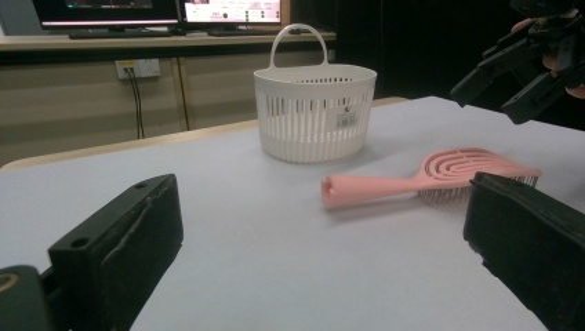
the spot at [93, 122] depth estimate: 1285 mm.
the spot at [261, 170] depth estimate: 354 mm.
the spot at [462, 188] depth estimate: 310 mm.
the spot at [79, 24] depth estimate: 1413 mm.
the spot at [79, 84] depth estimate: 1208 mm.
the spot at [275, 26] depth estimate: 1855 mm.
